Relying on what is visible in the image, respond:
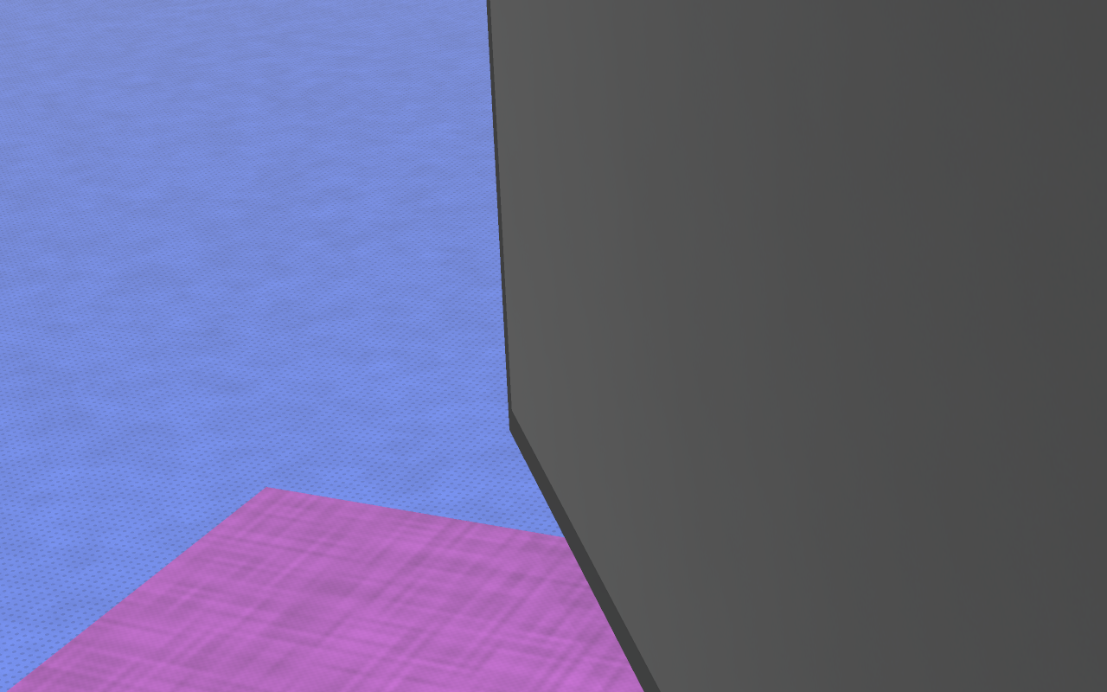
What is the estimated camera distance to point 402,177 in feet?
11.48

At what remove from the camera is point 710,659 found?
0.46m

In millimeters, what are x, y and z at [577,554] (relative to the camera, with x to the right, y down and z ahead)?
(7, 60, 599)

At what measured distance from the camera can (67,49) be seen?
445.1 cm

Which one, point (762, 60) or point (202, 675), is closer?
point (762, 60)

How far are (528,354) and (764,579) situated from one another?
0.23 meters

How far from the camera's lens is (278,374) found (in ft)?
8.93

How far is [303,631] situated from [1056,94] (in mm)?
501

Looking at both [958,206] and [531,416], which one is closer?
[958,206]

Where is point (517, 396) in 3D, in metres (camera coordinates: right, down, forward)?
(-0.011, 0.016, 0.662)

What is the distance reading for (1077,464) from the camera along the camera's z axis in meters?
0.26

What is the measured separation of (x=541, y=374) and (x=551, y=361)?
0.058ft

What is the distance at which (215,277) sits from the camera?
3078mm

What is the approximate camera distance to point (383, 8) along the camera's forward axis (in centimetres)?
469.7

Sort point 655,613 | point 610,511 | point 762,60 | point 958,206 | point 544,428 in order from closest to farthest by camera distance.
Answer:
point 958,206 → point 762,60 → point 655,613 → point 610,511 → point 544,428

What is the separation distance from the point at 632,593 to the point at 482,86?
11.624ft

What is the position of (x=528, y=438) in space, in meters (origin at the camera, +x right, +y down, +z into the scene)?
(-0.008, 0.029, 0.651)

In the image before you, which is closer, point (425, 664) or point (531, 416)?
point (531, 416)

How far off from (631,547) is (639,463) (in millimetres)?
30

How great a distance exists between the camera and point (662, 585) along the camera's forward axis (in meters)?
0.50

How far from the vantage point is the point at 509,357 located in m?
0.67

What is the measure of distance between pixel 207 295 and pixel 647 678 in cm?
253.9

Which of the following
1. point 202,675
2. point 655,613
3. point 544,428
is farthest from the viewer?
point 202,675
